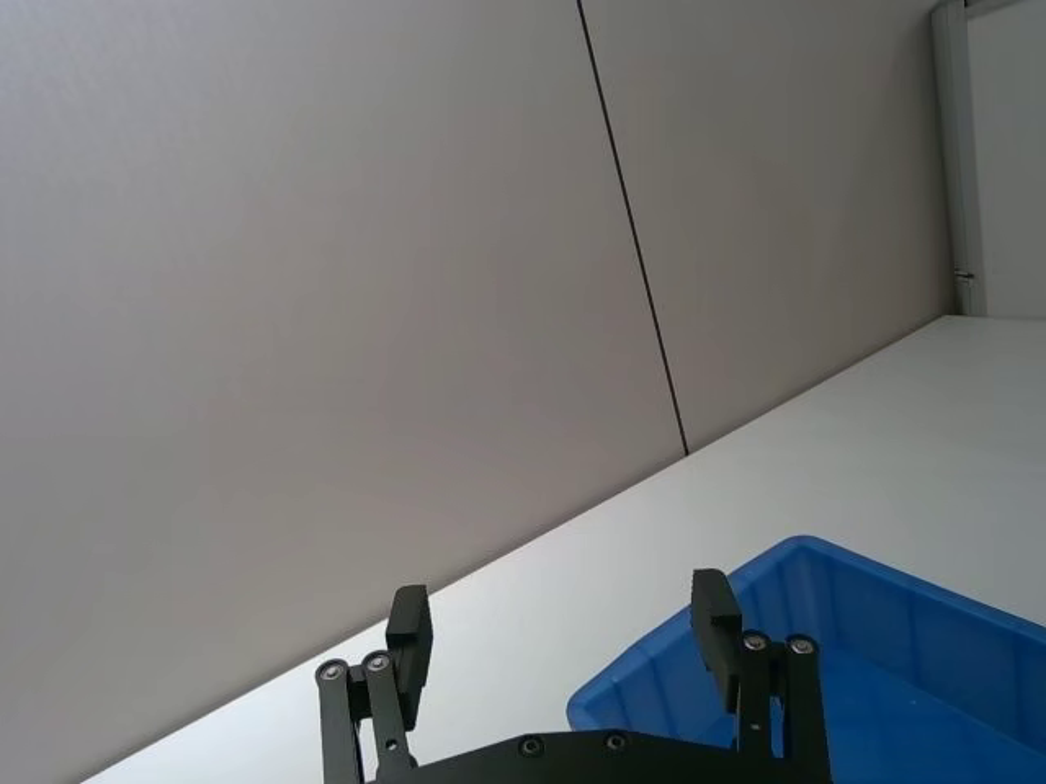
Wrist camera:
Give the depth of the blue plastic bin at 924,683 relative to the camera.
13 inches

